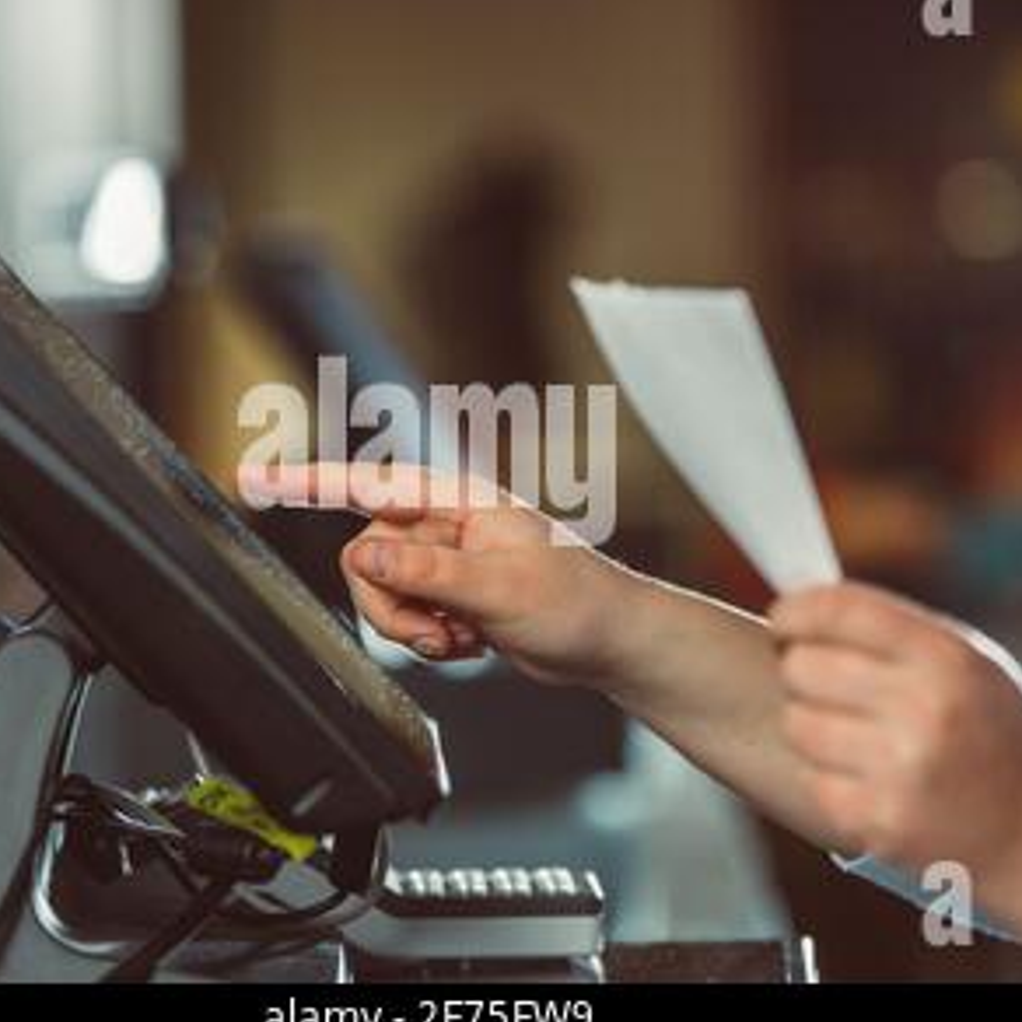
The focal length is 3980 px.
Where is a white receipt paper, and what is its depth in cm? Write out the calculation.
Position in the image: (719, 418)
Edge pixels: (628, 285), (824, 582)
Span in the image = sqrt((824 - 628)^2 + (582 - 285)^2) = 356 px
Actual span: about 12.1 cm
Distance = focal length * actual span / span in the image = 3980 * 12.1 / 356 = 135.3 cm
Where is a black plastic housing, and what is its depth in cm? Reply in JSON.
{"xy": [117, 516], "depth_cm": 139.4}
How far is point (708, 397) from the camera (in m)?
1.355
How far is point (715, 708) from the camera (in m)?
1.730
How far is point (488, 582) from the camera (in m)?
1.685
